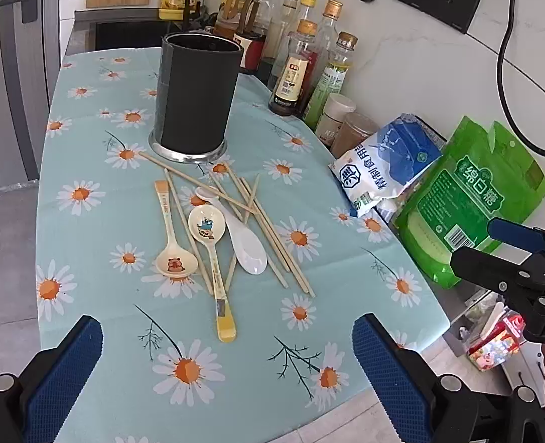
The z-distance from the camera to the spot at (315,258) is 37 cm.
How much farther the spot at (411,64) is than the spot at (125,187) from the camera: 7 cm.
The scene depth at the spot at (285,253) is 36 cm.
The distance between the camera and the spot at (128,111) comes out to 47 cm.
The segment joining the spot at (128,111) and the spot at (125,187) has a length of 20 cm.
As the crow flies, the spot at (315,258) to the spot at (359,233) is 9 cm.
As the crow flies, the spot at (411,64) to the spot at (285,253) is 37 cm.
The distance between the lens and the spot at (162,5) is 94 cm.
